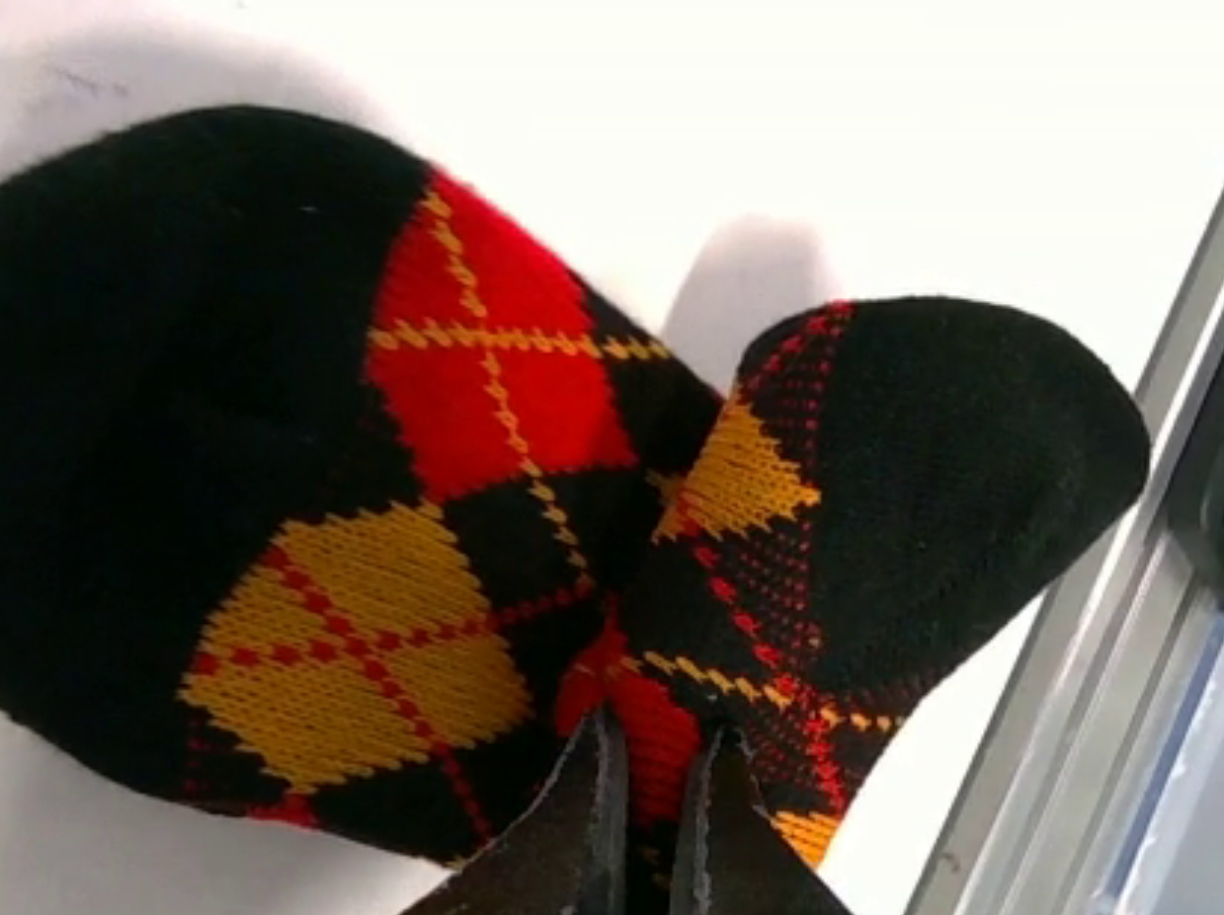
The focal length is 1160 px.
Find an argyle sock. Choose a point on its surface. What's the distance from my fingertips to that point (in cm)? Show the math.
Where the fingertips would meet: at (672, 746), depth ≈ 14.9 cm
Argyle sock: at (285, 466), depth ≈ 12.0 cm
Ahead = object depth − fingertip depth = 12.0 − 14.9 = -2.9 cm
Right of the fingertips ≈ -3.9 cm
Down from the fingertips ≈ -3.2 cm
Straight-line distance = √(ahead² + right² + down²) = √((-2.9)² + (-3.9)² + (-3.2)²) = 5.8 cm
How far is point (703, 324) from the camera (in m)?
0.172
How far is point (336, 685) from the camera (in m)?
0.130
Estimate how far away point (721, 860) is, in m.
0.096
